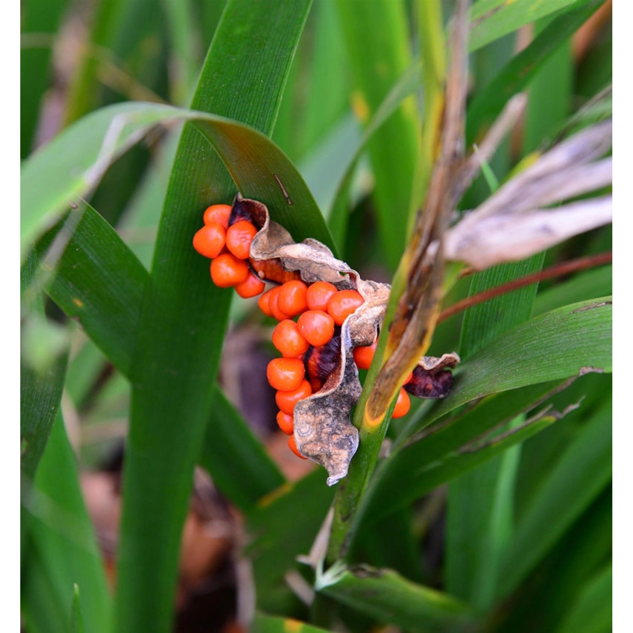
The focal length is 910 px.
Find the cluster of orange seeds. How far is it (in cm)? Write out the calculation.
Position in the image: (292, 312)
Opposite edges: (206, 210), (394, 417)
Apparent size = √((394 - 206)² + (417 - 210)²) = 280 px
Real size ≈ 5.6 cm
Distance = focal length × real size / apparent size = 910 × 5.6 / 280 = 18.2 cm
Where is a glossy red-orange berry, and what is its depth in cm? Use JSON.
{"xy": [289, 340], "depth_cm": 18.0}
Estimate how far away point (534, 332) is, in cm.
19.4
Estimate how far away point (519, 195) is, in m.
0.144
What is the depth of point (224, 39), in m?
0.185
